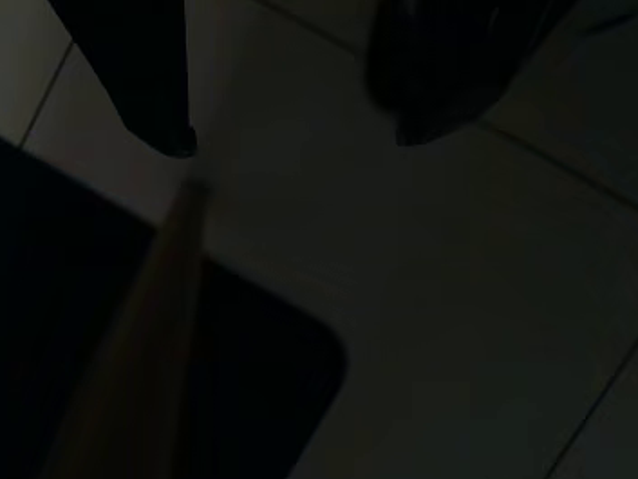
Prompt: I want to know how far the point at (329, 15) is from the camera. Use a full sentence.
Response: Measured from the camera, the point at (329, 15) is 66.2cm away.

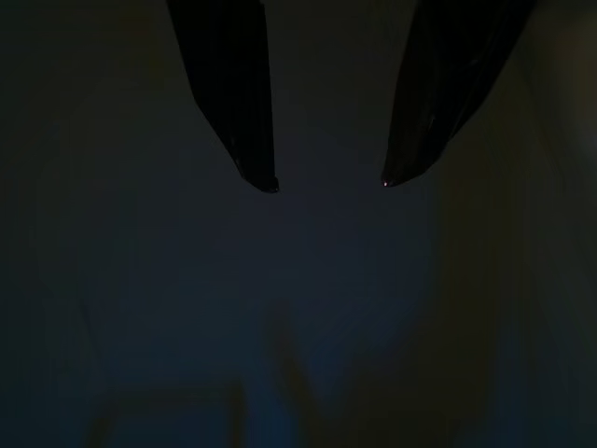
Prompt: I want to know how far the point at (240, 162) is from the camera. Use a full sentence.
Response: Measured from the camera, the point at (240, 162) is 9.2cm away.

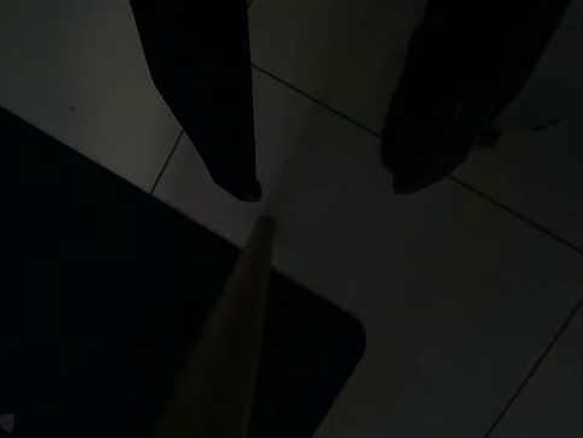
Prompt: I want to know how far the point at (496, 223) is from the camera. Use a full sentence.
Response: Measured from the camera, the point at (496, 223) is 64.1cm away.

